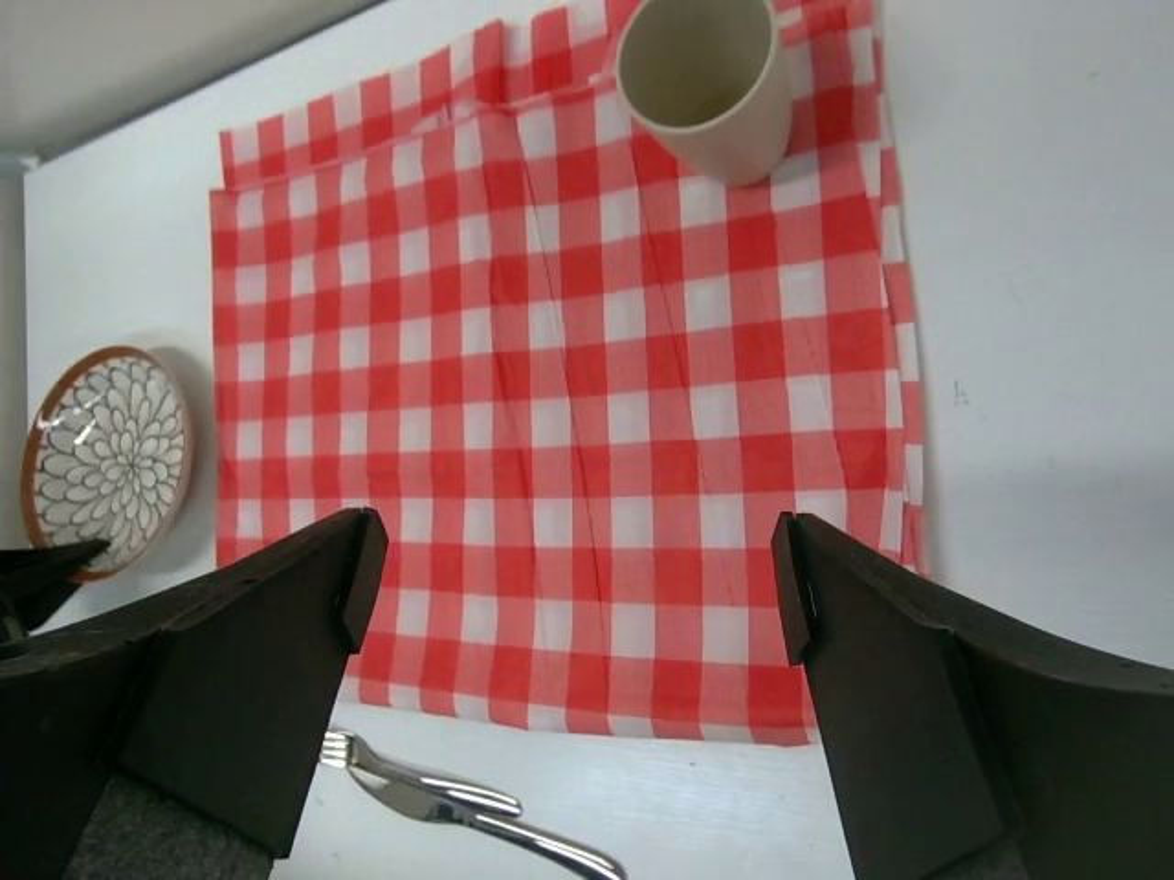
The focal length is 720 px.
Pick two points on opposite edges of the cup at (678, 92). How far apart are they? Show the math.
Actual size ≈ 8.2 cm
Endpoints: (619, 92), (789, 92)
Size in pixels = 789 − 619 = 170 px
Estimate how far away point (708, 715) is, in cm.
39.9
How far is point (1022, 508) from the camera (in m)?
0.35
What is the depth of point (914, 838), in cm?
8.8
